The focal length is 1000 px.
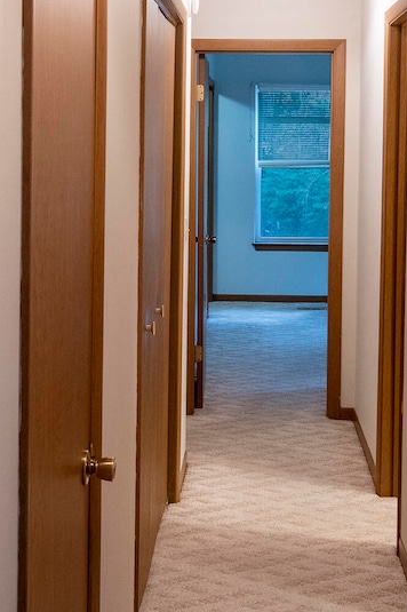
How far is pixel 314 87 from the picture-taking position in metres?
9.70

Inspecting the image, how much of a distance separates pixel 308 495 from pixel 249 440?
2.82ft

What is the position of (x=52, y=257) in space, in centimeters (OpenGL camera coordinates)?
(-24, 7, -155)

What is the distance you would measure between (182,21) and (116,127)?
2023 millimetres

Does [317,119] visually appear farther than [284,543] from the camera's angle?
Yes

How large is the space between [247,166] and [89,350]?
8013 millimetres

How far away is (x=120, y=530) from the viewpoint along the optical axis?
2.56 m

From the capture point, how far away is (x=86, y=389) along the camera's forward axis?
1948mm

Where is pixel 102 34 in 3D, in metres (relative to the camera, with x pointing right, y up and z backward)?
(-0.20, 0.54, -1.95)

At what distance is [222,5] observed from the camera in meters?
5.43

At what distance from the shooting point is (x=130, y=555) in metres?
2.77

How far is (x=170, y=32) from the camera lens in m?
3.83

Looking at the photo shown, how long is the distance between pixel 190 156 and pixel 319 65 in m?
5.04

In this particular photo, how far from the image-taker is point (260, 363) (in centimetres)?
717

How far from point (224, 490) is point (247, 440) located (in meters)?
0.78

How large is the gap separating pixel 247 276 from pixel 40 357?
8.57 meters

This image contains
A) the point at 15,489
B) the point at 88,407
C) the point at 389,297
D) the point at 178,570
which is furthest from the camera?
the point at 389,297

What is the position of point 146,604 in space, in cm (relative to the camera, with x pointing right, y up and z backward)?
(-19, -97, -339)

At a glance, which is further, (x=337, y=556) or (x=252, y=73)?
(x=252, y=73)

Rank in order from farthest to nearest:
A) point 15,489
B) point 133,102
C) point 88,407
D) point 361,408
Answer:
point 361,408, point 133,102, point 88,407, point 15,489

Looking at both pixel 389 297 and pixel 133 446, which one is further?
pixel 389 297

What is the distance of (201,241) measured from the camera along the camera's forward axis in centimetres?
575

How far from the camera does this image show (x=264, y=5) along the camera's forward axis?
5.42 meters
